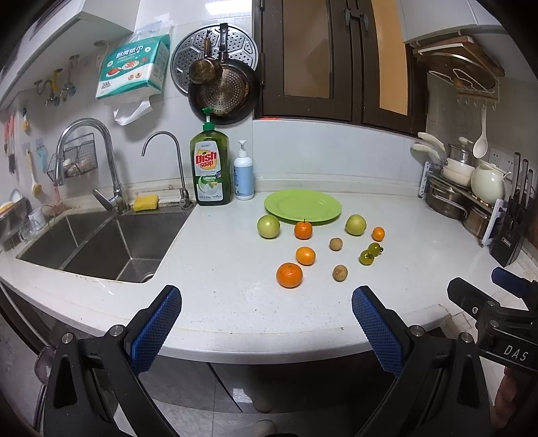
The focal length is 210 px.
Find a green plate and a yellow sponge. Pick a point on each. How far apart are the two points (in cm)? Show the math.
Green plate: pixel (296, 205), depth ≈ 60.1 cm
Yellow sponge: pixel (148, 202), depth ≈ 63.1 cm
Offset in the image plane ≈ 49.7 cm
Depth offset = 63.1 - 60.1 = 3.0 cm
Straight-line distance = √(offset in the image plane² + depth offset²) = √(49.7² + 3.0²) = 49.8 cm
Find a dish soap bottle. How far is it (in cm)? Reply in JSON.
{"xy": [210, 146], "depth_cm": 52.1}
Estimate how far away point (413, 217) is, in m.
0.559
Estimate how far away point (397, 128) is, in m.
0.662
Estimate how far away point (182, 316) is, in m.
0.269
